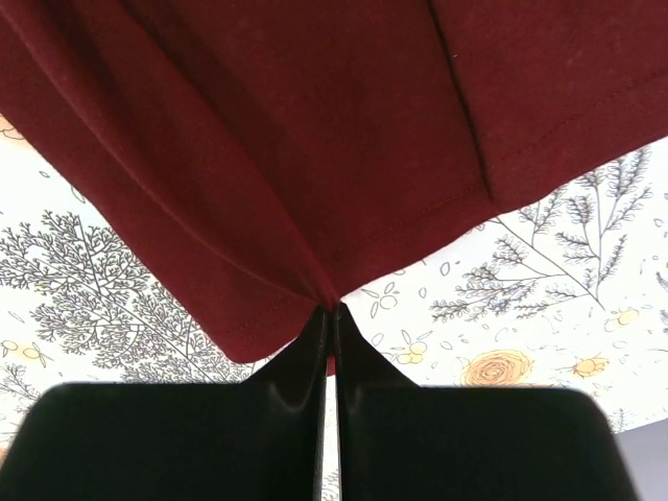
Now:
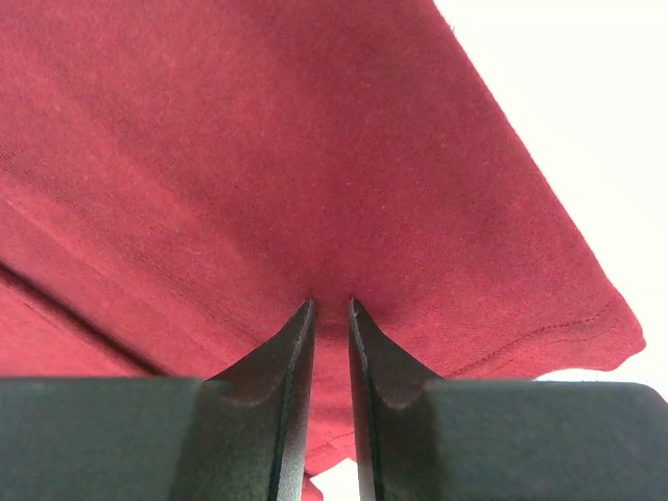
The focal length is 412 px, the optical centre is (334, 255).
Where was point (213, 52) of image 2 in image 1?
out of view
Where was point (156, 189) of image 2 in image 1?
out of view
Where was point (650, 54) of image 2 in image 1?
out of view
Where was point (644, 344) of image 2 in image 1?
out of view
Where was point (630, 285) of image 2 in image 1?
out of view
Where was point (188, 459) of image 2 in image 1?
on the gripper
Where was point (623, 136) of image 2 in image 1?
out of view
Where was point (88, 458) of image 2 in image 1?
on the gripper
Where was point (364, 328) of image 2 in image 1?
on the gripper
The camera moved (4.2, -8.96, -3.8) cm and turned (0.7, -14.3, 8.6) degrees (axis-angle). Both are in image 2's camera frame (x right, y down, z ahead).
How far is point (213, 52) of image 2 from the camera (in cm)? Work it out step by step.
Match in image 1: out of view, so can't triangulate
Estimated depth ≈ 10.2 cm
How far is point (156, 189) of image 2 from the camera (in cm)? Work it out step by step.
Match in image 1: out of view, so can't triangulate
Estimated depth ≈ 12.7 cm
